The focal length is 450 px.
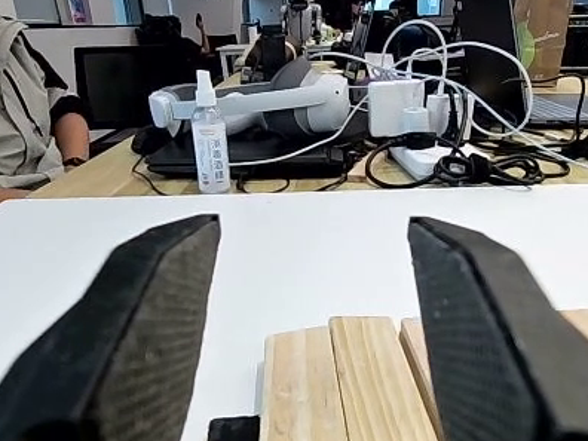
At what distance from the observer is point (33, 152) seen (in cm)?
98.0

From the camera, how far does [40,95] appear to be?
101.4 cm

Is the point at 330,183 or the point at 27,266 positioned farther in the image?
the point at 330,183

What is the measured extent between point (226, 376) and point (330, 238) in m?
0.177

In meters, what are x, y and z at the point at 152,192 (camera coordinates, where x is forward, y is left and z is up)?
(0.555, 0.172, 0.035)

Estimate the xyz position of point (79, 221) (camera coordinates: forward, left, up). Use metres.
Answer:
(0.459, 0.213, -0.001)

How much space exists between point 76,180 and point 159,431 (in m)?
0.624

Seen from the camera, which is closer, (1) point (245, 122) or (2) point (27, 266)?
(2) point (27, 266)

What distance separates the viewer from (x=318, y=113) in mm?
622

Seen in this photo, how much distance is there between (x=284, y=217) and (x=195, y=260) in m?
0.359

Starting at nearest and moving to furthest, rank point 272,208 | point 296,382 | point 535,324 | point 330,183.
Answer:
point 535,324 < point 296,382 < point 272,208 < point 330,183

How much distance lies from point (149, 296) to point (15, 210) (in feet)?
1.682

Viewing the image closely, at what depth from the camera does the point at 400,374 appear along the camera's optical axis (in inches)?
8.17

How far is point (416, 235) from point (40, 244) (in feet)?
1.351

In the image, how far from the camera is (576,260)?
336mm

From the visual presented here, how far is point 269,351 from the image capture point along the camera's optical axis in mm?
233

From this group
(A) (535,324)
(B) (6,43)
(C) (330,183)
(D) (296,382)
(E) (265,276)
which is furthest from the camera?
(B) (6,43)

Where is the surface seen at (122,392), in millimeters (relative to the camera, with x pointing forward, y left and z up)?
(60, 22, -22)

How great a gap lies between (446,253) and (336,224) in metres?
0.347

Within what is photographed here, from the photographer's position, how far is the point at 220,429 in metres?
0.207

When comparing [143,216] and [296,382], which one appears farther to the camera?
[143,216]

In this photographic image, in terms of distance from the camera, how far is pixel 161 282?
0.071 metres

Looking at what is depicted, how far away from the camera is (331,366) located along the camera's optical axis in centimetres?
21.8
